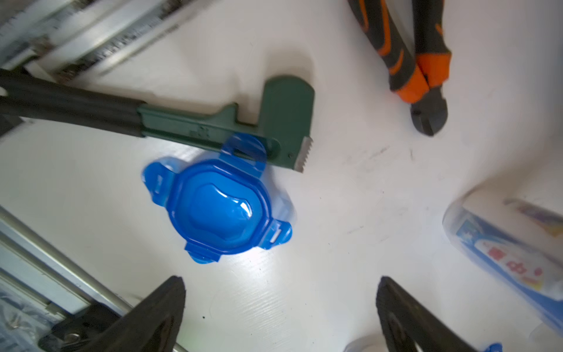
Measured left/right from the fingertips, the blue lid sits 0.053 m left.
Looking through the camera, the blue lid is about 0.156 m away.
